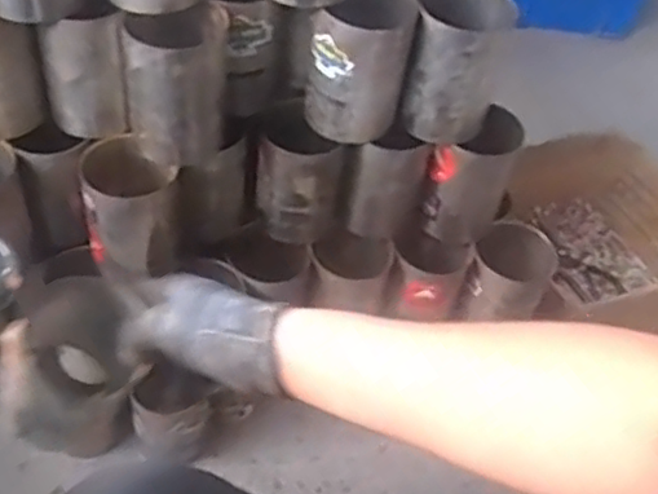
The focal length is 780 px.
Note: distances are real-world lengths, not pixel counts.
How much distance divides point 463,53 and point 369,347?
35.1cm

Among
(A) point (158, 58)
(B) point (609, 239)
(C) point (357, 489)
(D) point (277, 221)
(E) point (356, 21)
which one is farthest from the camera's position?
(B) point (609, 239)

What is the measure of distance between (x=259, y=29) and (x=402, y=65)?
0.461ft

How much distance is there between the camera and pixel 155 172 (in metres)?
0.778

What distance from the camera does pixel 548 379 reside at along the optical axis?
450mm

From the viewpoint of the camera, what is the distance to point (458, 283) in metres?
0.884

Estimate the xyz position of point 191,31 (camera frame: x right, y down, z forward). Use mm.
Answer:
(-127, -198, 716)

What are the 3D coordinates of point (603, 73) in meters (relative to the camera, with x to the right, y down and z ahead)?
(0.569, -0.364, 1.690)

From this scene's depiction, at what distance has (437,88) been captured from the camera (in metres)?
0.765

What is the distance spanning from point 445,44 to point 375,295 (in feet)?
0.956

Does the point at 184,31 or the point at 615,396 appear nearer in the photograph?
the point at 615,396

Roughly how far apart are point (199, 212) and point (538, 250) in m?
0.397

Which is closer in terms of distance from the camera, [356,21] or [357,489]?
[356,21]

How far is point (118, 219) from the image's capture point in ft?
2.384

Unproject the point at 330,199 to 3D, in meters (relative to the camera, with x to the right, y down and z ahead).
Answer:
(0.000, -0.052, 0.855)

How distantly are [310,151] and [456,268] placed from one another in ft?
0.772

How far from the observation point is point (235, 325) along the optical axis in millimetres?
507

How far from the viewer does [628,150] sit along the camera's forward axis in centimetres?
118.1

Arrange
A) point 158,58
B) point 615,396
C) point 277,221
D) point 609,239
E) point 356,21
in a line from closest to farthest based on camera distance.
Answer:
point 615,396 < point 158,58 < point 356,21 < point 277,221 < point 609,239

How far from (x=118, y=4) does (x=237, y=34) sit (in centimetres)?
11.0

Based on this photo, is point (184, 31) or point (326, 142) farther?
point (326, 142)

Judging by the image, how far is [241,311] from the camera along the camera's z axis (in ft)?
1.688

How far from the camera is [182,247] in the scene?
818 millimetres
